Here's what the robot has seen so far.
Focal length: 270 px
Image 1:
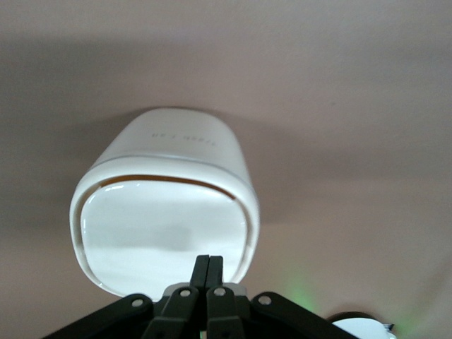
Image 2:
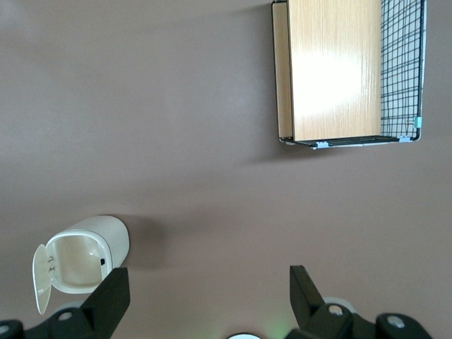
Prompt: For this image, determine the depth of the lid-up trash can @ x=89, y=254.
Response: 63.1 cm

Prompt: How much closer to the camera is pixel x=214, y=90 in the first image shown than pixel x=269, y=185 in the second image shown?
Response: 38.6 cm

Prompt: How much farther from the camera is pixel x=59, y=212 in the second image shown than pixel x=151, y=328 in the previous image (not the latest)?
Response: 58.6 cm

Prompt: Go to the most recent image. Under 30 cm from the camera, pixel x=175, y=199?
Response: No

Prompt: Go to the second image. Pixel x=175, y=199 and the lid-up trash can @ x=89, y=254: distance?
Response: 23.4 cm

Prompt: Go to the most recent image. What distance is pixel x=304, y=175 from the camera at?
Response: 65.5 cm

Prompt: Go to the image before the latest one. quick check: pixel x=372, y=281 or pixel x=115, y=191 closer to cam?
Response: Pixel x=115, y=191

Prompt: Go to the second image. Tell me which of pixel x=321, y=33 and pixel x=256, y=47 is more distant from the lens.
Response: Pixel x=256, y=47

